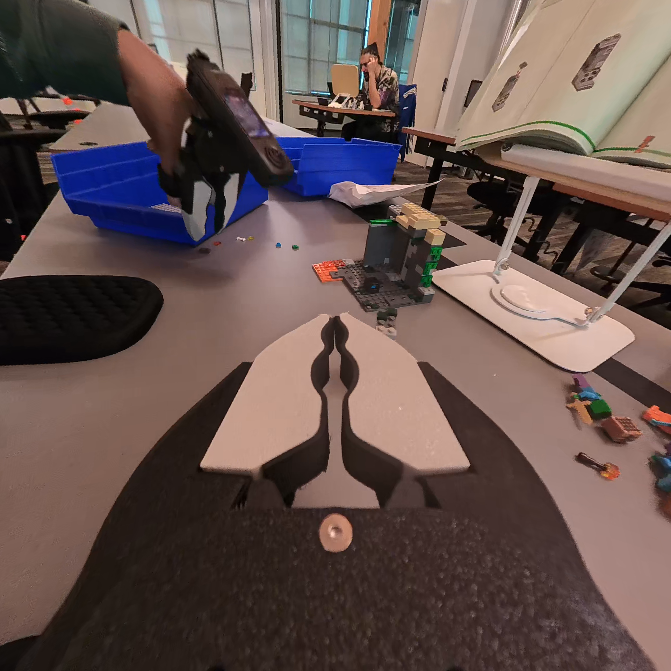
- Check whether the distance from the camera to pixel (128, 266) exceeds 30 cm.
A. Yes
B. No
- A
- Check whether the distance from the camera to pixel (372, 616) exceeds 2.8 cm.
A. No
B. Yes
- B
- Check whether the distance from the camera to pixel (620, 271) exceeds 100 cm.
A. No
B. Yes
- B
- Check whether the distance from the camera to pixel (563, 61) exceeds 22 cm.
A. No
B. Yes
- B
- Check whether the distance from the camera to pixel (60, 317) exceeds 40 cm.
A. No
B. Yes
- A
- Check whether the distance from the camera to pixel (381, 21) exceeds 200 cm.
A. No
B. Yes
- B
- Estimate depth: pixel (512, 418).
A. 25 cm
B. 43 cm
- A
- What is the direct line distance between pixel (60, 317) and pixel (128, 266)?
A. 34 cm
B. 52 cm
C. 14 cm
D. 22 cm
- C
